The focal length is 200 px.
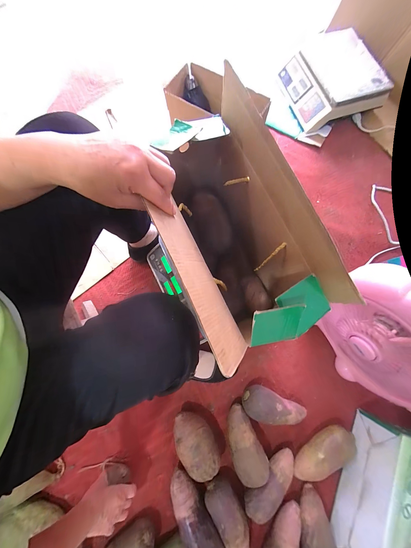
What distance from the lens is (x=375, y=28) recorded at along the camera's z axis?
2.628 feet

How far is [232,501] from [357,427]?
15.13 inches

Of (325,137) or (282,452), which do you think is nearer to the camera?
(282,452)

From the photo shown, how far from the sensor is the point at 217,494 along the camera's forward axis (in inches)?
19.26

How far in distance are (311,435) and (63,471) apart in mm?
690

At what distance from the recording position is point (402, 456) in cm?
44.2

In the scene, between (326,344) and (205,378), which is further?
(326,344)

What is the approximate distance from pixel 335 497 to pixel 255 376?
369 mm

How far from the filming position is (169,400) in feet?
1.93

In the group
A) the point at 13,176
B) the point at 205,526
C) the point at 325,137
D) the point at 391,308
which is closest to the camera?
the point at 13,176

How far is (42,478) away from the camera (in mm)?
531

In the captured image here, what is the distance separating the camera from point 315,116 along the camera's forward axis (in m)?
0.78

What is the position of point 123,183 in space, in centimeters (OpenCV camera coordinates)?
(-8.3, -9.0, 20.3)

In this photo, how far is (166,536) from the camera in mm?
514

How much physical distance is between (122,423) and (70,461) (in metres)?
0.16

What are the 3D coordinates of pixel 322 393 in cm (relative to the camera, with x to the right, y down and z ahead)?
(34.6, 35.4, 59.7)

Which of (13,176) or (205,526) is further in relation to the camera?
(205,526)

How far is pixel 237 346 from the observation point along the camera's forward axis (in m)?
0.25

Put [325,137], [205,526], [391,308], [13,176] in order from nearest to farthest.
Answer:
[13,176]
[391,308]
[205,526]
[325,137]

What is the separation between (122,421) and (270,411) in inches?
16.26

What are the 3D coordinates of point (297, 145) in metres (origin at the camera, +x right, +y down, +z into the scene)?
(0.364, -0.511, 0.802)

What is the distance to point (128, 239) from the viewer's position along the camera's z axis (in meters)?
0.52

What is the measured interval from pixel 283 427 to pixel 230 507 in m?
0.22
